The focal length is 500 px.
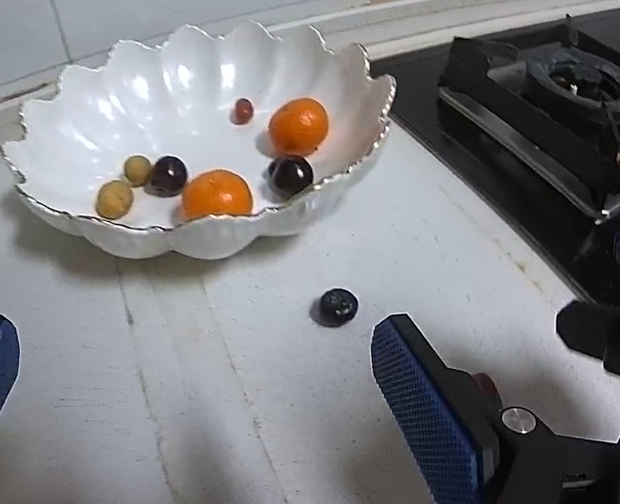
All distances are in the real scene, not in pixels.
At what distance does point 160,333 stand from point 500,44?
1.188ft

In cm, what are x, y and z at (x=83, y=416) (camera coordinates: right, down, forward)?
(-11.6, 9.3, 23.6)

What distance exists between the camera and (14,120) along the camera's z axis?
0.410 metres

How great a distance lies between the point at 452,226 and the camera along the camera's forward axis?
0.333m

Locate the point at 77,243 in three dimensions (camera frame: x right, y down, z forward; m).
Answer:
(-0.166, -0.003, 0.327)

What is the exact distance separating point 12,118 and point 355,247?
13.90 inches

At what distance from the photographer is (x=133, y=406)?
9.55 inches

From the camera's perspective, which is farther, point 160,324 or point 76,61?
point 76,61

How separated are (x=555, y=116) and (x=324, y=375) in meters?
0.286

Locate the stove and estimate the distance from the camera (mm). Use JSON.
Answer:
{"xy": [579, 96], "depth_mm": 355}

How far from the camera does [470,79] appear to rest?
39.3cm

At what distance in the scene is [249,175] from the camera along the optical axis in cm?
36.5

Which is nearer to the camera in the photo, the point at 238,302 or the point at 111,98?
the point at 238,302

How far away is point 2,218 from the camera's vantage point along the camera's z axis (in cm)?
34.8

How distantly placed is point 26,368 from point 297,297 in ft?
0.553

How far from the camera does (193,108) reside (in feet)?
1.402

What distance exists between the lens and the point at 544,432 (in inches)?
3.18

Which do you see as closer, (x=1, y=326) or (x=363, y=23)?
(x=1, y=326)
